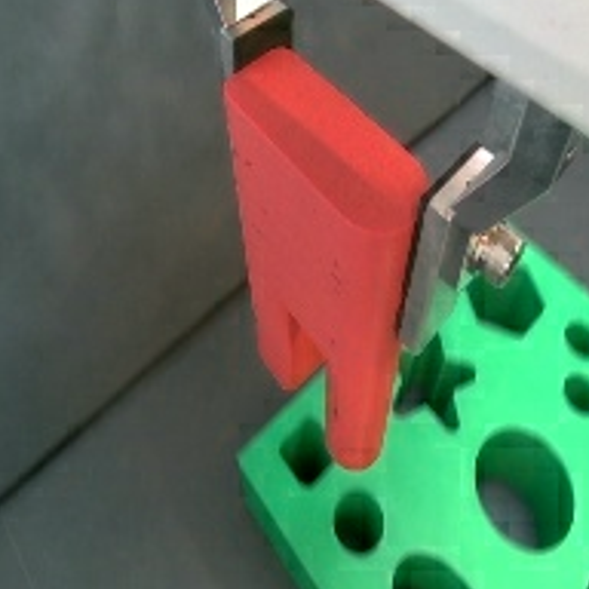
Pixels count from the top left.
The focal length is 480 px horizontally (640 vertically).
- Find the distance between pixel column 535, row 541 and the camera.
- Looks like 11.0 inches.
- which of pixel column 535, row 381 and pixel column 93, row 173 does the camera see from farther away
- Pixel column 93, row 173 is deeper.
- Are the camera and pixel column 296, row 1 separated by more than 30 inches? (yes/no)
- no
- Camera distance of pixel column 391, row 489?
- Maybe 10.0 inches.
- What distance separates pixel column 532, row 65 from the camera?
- 2.6 inches from the camera.
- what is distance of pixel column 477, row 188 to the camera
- 4.0 inches or so.
